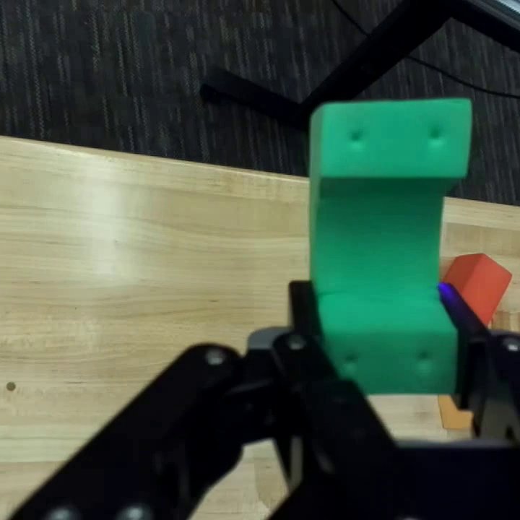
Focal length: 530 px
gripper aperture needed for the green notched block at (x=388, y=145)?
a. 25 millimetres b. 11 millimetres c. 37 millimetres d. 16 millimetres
c. 37 millimetres
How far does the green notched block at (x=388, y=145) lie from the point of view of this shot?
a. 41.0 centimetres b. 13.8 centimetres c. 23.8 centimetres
b. 13.8 centimetres
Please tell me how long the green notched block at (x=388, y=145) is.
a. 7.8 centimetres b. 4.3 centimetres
a. 7.8 centimetres
